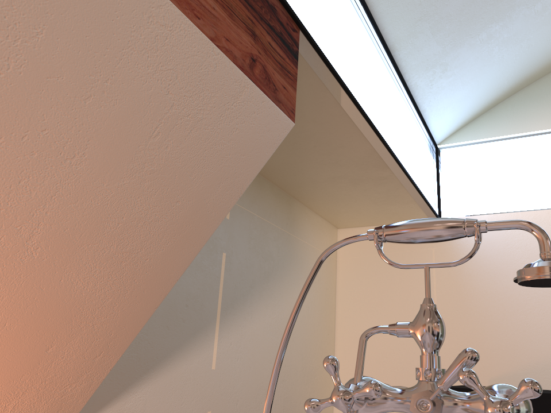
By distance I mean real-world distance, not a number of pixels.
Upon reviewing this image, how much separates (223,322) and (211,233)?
1.06 m

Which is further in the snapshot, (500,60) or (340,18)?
(500,60)

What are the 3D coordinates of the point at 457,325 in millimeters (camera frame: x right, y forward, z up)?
(1241, 3440, -813)

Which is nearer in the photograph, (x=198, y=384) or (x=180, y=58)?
(x=180, y=58)

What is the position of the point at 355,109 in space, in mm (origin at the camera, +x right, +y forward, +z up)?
(348, 2239, 422)

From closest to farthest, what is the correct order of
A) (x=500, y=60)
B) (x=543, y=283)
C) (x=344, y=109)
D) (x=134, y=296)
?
(x=543, y=283), (x=134, y=296), (x=344, y=109), (x=500, y=60)

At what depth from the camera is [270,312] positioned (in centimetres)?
297

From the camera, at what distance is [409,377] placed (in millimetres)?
3479

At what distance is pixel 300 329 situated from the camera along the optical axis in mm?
3299

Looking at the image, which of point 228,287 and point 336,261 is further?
point 336,261

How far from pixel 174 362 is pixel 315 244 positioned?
1709mm

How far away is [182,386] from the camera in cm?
220

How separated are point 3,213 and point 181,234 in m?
0.52

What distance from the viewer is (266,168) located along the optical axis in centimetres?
293

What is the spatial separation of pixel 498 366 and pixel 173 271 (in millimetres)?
2573

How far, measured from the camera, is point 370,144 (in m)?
2.57

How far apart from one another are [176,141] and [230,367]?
1581 mm

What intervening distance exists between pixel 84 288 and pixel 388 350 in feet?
8.98

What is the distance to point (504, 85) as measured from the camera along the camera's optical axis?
3.68 metres

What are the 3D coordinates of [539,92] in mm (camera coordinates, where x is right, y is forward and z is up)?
(1926, 3755, 829)

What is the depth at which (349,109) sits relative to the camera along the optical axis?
2246 millimetres

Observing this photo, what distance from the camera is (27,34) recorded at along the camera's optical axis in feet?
3.09

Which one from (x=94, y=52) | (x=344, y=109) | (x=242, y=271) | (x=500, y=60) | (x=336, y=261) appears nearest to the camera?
(x=94, y=52)
